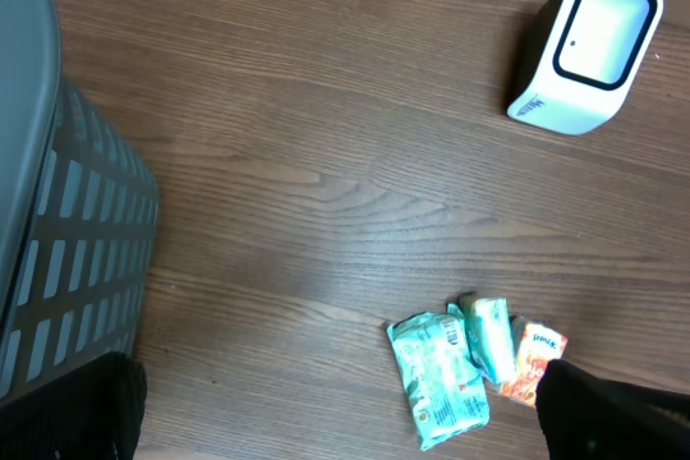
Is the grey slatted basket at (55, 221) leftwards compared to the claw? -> yes
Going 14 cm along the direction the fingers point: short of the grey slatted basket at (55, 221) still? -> no
